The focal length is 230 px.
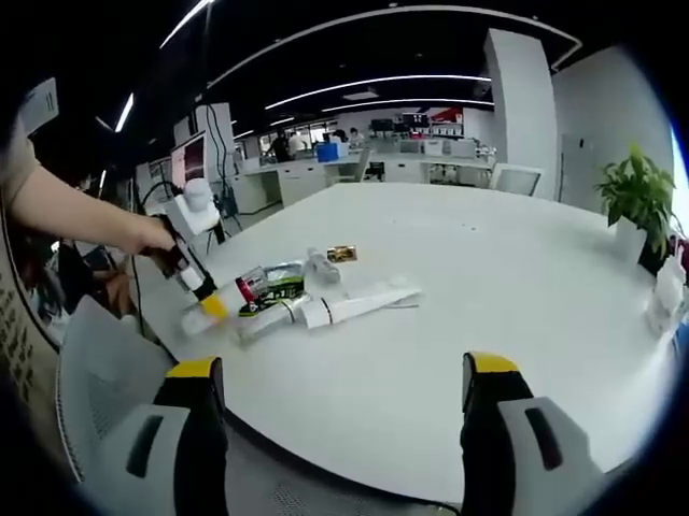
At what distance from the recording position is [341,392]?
218mm

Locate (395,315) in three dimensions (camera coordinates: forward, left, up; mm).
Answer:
(318, -78, -84)

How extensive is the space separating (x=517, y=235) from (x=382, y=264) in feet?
1.334

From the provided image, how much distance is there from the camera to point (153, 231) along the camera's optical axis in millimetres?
217

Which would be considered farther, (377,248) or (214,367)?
(377,248)

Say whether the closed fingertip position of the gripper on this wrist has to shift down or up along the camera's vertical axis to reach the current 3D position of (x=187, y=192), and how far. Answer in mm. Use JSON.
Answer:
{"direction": "up", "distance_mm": 141}

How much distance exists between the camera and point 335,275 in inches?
15.74

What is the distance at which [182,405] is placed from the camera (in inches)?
2.20

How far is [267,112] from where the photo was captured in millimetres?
4649

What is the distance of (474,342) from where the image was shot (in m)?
0.246

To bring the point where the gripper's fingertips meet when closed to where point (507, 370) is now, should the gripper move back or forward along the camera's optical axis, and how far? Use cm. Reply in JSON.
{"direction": "back", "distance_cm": 5.7}

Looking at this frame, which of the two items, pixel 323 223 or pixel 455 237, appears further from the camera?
pixel 323 223

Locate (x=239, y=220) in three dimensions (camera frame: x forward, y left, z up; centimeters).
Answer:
(347.7, 170.1, 62.2)

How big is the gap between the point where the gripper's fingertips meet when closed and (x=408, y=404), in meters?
0.131

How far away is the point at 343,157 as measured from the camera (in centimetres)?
299.9

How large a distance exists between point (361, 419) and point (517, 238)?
0.574 m

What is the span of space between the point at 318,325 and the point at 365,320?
68mm

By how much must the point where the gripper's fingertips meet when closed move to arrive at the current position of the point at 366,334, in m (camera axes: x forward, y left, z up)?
(0.165, -0.022, -0.048)

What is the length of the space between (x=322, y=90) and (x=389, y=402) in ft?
18.784

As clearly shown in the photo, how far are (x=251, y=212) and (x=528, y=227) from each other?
3.878 m

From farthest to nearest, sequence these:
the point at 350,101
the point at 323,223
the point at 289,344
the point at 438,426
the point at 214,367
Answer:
the point at 350,101 > the point at 323,223 > the point at 289,344 > the point at 438,426 > the point at 214,367

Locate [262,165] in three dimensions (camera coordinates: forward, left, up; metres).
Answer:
(3.799, 1.485, 1.740)

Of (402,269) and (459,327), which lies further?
(402,269)

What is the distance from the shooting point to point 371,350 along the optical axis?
267mm

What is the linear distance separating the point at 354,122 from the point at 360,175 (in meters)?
4.178

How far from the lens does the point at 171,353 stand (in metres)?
0.272

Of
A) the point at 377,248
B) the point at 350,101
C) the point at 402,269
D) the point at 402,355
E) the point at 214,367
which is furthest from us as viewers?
the point at 350,101
